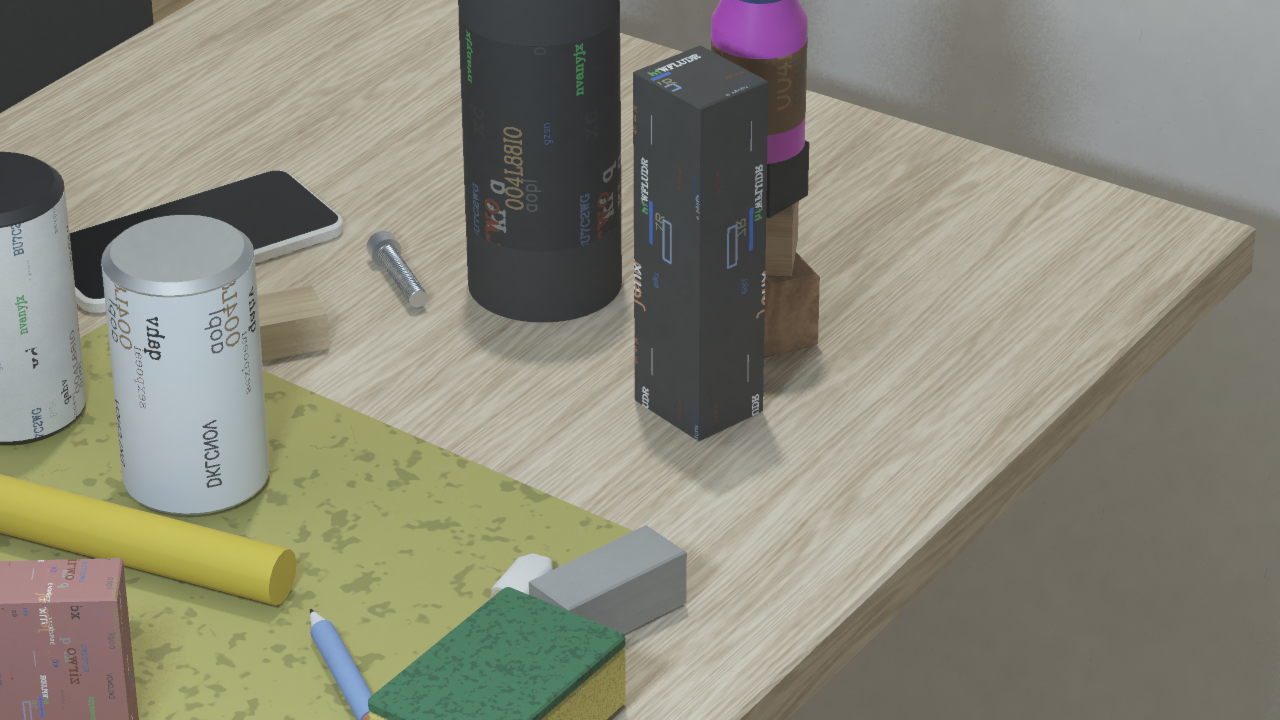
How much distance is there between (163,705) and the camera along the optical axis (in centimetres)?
148.5

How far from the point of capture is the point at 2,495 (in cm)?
157.3

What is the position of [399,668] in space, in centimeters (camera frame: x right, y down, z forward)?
(-10.1, 12.9, 150.5)

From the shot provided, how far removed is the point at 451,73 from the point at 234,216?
0.198 meters

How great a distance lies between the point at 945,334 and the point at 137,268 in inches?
16.07

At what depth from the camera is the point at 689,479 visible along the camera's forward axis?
5.332 ft

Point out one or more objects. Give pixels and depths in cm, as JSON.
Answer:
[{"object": "can", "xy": [186, 364], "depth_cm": 155.2}, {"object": "box", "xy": [699, 240], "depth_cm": 159.3}]

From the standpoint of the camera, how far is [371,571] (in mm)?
1564

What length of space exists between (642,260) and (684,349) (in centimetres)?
4.5

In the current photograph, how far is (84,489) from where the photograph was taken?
1.619m

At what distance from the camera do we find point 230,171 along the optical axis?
6.127 ft

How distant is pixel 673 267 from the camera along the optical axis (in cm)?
161.6

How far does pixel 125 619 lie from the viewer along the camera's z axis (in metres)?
1.432

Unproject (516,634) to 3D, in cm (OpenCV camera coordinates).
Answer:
(-5.0, 11.2, 146.5)

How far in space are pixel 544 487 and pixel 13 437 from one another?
0.245m

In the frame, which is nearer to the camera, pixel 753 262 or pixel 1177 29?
pixel 753 262

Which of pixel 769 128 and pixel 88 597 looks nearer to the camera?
pixel 88 597

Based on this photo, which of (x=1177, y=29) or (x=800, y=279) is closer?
(x=800, y=279)
